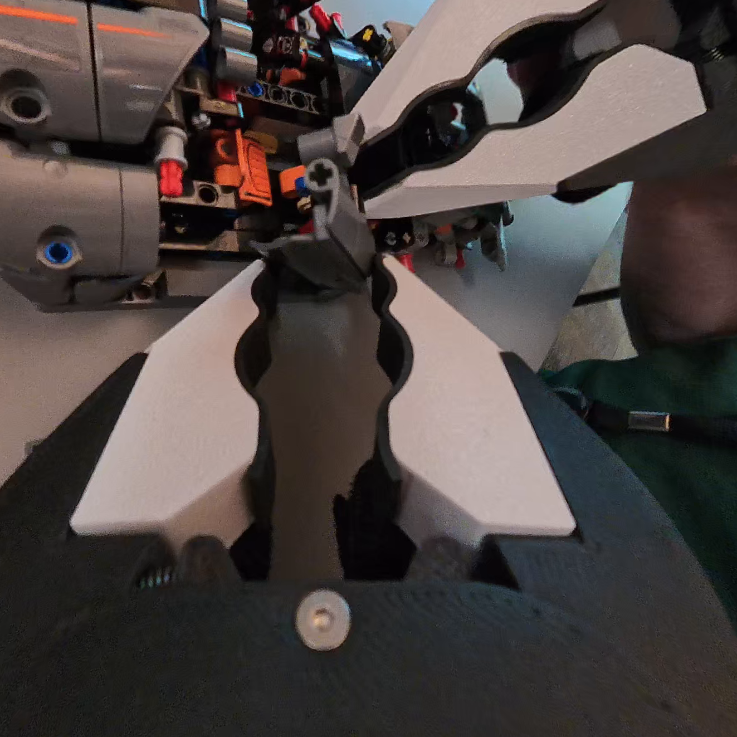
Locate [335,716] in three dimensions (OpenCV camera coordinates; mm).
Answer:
(-4, 32, 47)

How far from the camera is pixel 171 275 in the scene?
13.2cm

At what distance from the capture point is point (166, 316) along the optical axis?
5.38 inches

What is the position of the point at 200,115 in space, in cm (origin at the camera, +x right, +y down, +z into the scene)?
(-4.1, -6.2, 9.7)

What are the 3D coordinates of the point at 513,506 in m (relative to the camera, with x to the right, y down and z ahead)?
(0.020, 0.019, 0.071)

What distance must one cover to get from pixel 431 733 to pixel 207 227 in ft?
0.416

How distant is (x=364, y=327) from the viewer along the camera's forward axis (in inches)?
7.41

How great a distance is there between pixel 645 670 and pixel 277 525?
11.9cm

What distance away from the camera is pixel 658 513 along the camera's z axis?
0.235ft

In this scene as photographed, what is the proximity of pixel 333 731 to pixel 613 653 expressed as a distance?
1.17 inches

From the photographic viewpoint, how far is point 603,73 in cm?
11.6

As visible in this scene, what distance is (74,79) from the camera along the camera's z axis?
72mm

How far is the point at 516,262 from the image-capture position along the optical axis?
0.872ft

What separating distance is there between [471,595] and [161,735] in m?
0.034

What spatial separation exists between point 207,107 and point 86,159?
0.032m

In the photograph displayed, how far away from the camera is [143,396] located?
0.081m

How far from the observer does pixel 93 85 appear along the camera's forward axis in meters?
0.074
